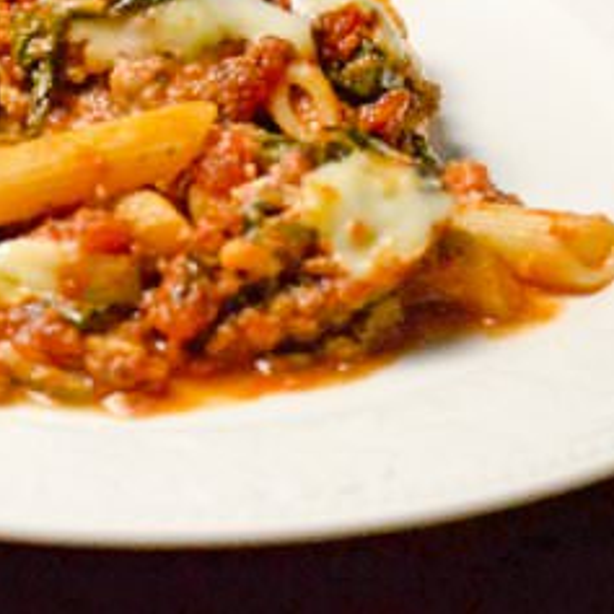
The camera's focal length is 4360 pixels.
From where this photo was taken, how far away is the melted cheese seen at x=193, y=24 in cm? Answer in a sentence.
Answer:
The melted cheese seen at x=193, y=24 sits 70 centimetres from the camera.
